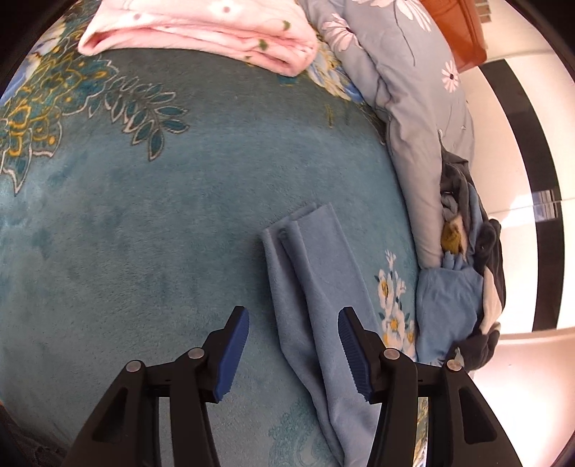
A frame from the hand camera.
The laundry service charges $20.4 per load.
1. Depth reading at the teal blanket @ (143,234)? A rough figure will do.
5 inches
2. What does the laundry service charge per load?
$20.4 per load
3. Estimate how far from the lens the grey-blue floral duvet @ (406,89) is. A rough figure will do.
11 inches
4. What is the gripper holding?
nothing
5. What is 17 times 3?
17 times 3 is 51.
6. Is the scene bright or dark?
bright
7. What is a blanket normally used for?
keeping warm in bed
